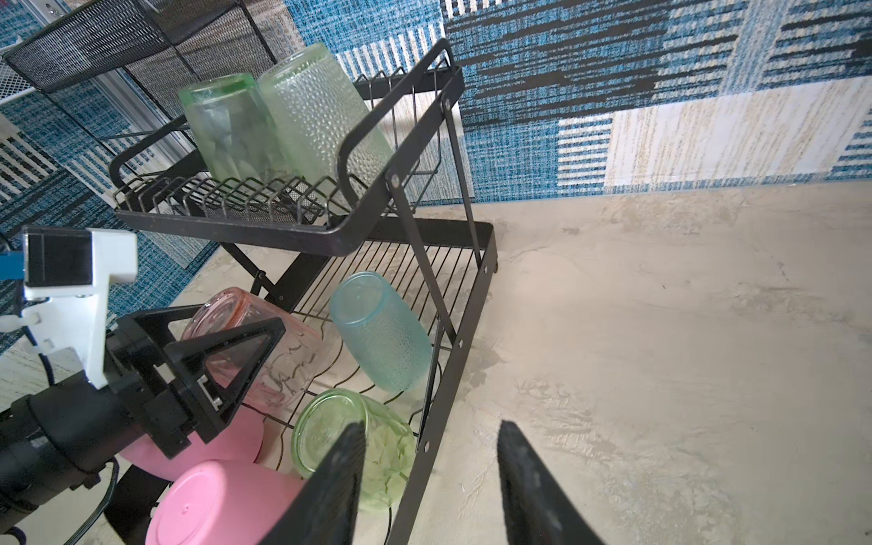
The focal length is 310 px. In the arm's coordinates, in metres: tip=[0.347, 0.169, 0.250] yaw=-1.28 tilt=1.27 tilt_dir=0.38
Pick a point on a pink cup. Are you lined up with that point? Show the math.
Pink cup: at (246, 436)
Where the gripper would land if lowered vertically: (506, 540)
Offset right in the picture ≈ -0.253 m
Offset up in the picture ≈ 0.084 m
Picture right, in the arm's axes = (cos(yaw), sin(yaw)) = (cos(-1.28), sin(-1.28)) = (0.287, -0.958)
Picture up, in the arm's axes = (-sin(yaw), cos(yaw)) = (0.958, 0.287)
Move = offset right × picture right + offset up × picture up = -0.253 × (0.287, -0.958) + 0.084 × (0.958, 0.287) = (0.008, 0.266) m
Target = tip + move = (0.347, 0.169) + (0.008, 0.266) = (0.355, 0.435) m
Length of the move = √(0.008² + 0.266²) = 0.266 m
Lined up (within 0.02 m)? 0.266 ≥ 0.02, so no
